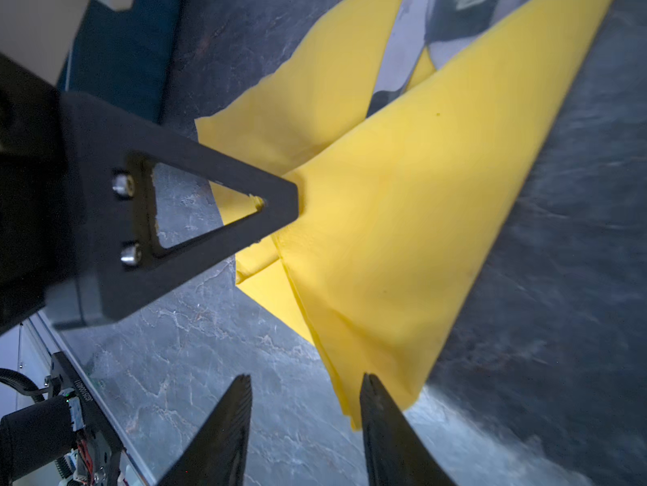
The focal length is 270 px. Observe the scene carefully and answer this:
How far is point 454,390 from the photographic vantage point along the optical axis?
116 mm

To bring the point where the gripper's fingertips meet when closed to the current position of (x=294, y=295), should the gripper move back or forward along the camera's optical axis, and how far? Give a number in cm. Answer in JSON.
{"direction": "forward", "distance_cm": 4.3}

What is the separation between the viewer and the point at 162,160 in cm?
8.7

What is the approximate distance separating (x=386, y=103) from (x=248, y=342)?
0.150 m

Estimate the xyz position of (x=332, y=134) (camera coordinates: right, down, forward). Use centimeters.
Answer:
(0.4, -5.1, 13.6)

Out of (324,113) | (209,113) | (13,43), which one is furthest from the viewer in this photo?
(209,113)

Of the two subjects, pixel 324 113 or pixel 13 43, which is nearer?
pixel 13 43

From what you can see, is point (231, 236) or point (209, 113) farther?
point (209, 113)

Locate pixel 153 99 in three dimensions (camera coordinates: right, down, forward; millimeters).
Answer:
(-136, -108, 206)

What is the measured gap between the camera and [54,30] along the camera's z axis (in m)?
0.088

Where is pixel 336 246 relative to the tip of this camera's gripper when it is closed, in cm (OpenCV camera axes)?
(1.3, -4.6, 2.9)

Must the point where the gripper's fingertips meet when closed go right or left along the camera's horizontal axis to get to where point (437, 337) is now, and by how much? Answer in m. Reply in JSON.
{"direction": "right", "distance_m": 0.053}

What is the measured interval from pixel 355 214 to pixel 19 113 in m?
0.105

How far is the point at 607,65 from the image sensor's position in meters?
0.091

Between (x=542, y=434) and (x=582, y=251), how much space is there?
0.061m

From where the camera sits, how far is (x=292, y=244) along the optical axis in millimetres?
131

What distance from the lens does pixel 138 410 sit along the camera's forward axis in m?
0.252

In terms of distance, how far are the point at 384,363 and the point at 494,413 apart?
0.042 metres

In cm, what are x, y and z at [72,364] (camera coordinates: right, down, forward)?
(-33.5, 15.2, 34.6)

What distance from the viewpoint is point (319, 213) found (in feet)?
0.407

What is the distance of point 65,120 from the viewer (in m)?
0.071

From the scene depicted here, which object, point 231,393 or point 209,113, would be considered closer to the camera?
point 231,393

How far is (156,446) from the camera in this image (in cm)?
23.6

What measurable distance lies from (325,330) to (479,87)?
107mm

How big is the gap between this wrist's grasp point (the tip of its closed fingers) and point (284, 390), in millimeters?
74

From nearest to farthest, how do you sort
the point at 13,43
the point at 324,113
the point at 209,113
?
the point at 13,43 → the point at 324,113 → the point at 209,113

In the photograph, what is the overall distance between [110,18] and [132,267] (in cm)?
17.7
